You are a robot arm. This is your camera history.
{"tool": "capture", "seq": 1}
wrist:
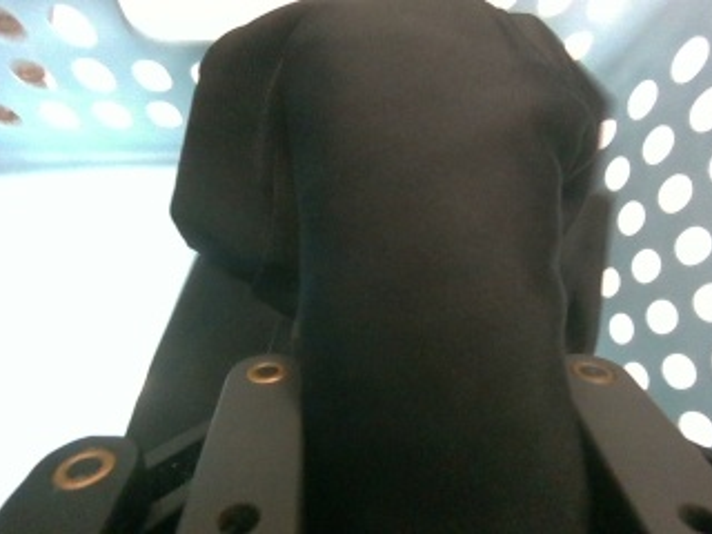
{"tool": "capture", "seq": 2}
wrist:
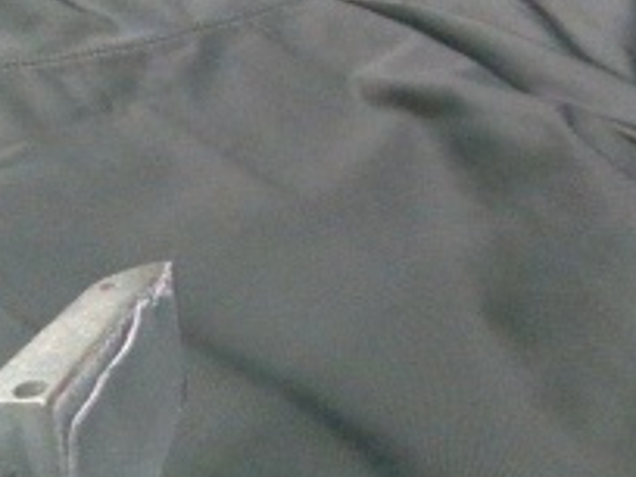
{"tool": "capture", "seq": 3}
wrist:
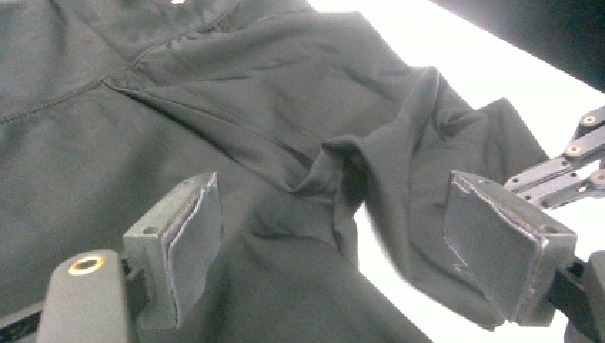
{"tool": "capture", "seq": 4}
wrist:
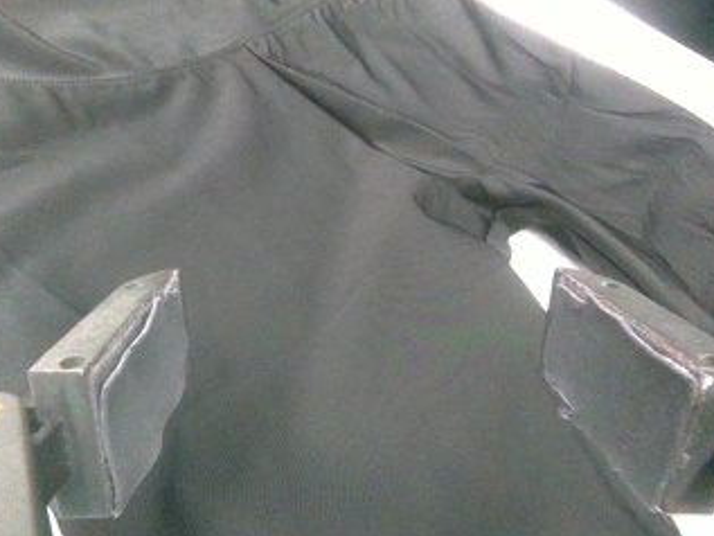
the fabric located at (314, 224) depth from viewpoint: 207mm.
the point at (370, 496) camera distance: 154mm.
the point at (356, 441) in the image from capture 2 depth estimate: 148mm.
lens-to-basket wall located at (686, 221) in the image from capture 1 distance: 127mm.
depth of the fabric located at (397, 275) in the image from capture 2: 175mm.
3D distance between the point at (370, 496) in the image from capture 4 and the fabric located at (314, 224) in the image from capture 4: 107mm.
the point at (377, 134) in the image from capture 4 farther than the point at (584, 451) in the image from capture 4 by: 65mm.
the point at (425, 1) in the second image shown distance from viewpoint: 248mm.
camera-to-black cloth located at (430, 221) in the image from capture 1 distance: 74mm.
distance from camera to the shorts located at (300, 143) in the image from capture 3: 200mm.
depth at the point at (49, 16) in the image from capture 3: 214mm.
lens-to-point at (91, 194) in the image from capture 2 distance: 182mm.
